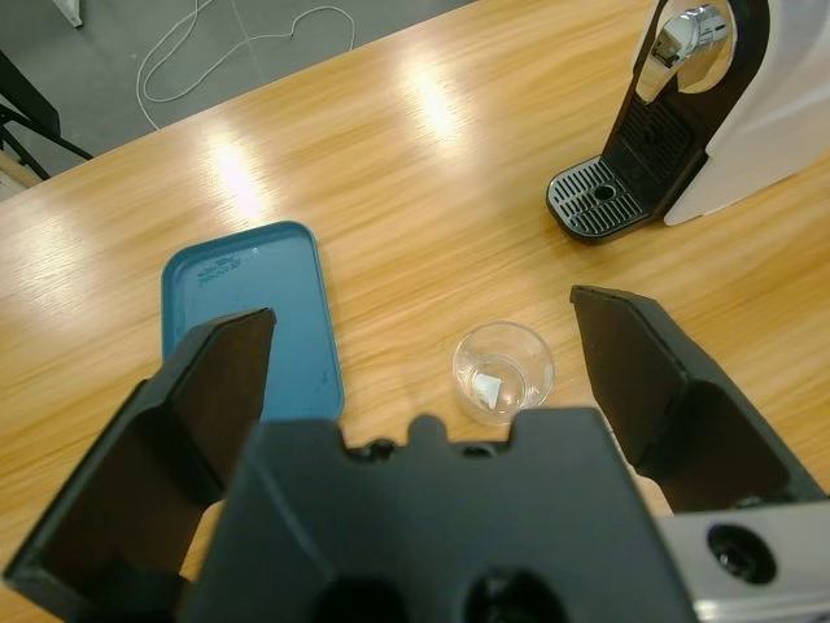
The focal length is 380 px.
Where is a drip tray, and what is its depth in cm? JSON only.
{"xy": [592, 204], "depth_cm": 37.7}
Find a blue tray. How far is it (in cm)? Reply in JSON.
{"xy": [263, 266], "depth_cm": 41.6}
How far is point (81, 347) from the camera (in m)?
0.41
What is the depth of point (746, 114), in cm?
25.3
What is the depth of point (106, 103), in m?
1.64
